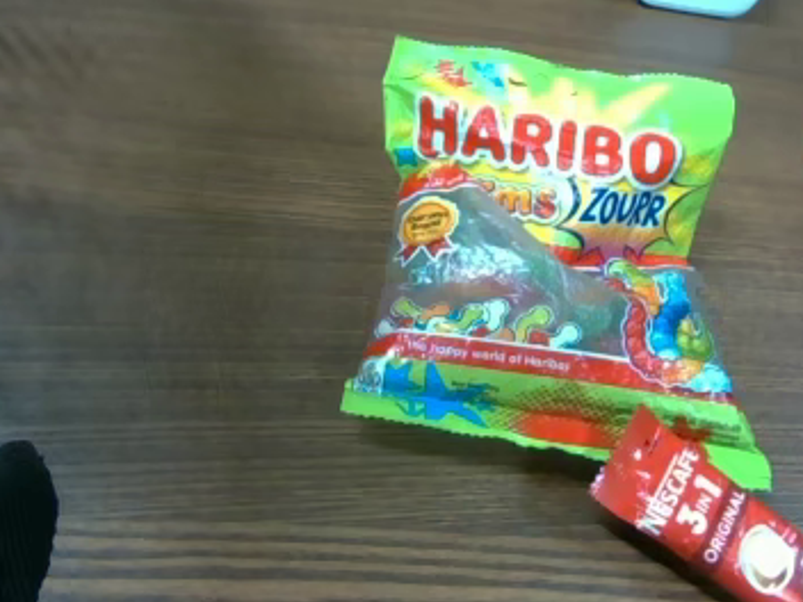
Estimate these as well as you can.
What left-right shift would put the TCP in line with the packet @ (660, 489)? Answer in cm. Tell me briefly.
7 centimeters right, approximately.
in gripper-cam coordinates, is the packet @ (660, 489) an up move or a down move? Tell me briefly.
In the picture, down.
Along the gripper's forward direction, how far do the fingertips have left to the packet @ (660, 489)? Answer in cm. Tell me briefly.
Approx. 9 centimeters.
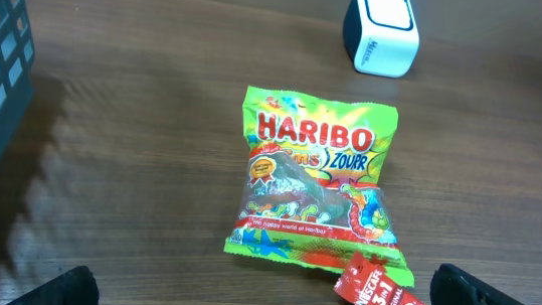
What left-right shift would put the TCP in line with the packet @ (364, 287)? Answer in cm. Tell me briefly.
7 centimeters right, approximately.
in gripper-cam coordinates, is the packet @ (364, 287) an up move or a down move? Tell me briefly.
In the picture, down.
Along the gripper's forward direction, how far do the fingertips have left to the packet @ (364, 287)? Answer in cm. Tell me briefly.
Approx. 9 centimeters.
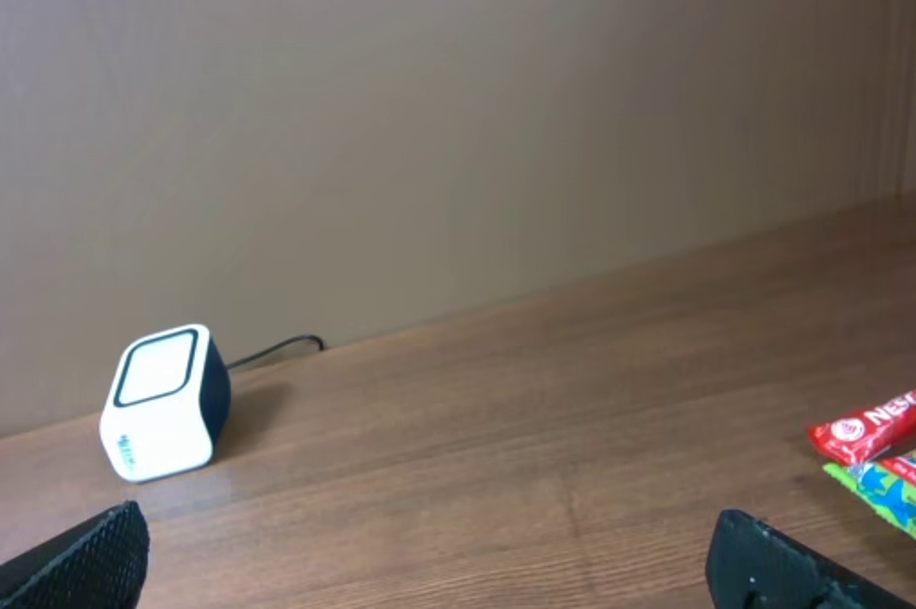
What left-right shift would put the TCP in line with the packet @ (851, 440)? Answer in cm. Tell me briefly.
23 centimeters right, approximately.
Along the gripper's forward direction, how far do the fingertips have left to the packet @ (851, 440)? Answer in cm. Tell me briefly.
Approx. 19 centimeters.
